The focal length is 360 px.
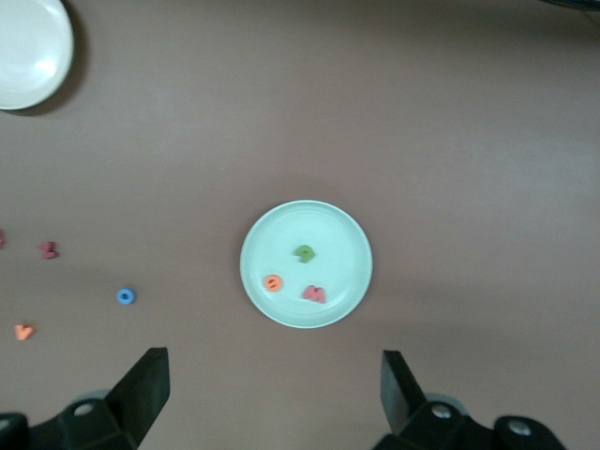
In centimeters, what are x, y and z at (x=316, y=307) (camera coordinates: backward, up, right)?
(-57.5, -12.8, 2.2)

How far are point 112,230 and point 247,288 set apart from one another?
0.234 meters

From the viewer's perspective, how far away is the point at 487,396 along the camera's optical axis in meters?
0.599

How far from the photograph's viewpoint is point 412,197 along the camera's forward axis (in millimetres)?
561

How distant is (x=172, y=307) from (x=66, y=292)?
17.4 cm

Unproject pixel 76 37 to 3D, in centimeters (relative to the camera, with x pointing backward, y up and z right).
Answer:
(-53.6, 28.3, -33.7)

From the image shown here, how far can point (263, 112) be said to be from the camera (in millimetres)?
547

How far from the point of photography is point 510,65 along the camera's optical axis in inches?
21.13

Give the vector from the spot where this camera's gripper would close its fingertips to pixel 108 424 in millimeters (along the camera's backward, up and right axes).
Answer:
(62, 4, -44)

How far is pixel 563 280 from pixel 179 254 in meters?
0.615

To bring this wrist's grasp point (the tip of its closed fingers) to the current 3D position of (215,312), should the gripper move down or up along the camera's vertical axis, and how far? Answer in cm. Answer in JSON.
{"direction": "down", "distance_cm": 8.0}

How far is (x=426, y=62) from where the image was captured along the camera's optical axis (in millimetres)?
537

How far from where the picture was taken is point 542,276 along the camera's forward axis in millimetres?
575

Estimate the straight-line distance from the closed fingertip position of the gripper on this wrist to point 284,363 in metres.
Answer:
0.462

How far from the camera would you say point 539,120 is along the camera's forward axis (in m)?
0.546

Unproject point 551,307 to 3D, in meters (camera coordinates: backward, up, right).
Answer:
(-0.581, -0.130, 0.403)

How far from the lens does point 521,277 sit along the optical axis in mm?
575

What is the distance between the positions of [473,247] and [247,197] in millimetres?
363

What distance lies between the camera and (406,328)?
23.09 inches

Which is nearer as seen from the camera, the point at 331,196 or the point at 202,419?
the point at 331,196

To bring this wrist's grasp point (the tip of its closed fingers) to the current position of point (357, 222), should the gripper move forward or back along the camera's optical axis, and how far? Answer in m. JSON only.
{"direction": "forward", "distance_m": 0.403}

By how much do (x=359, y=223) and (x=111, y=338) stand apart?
447mm

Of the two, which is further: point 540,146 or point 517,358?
point 517,358

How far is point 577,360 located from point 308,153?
1.822ft
